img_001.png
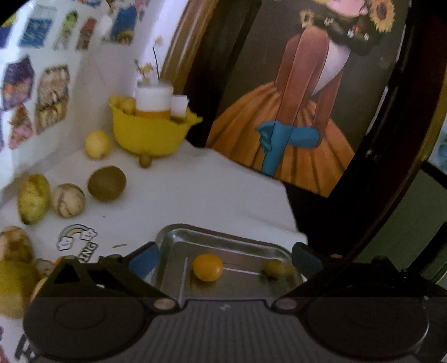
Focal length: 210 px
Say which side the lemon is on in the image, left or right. left
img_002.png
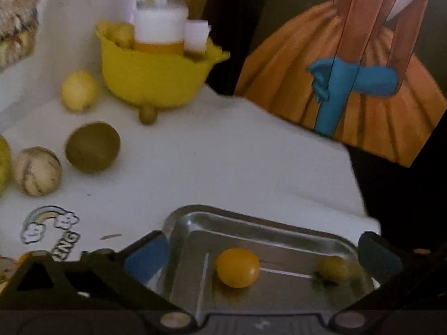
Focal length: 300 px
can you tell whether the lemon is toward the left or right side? left
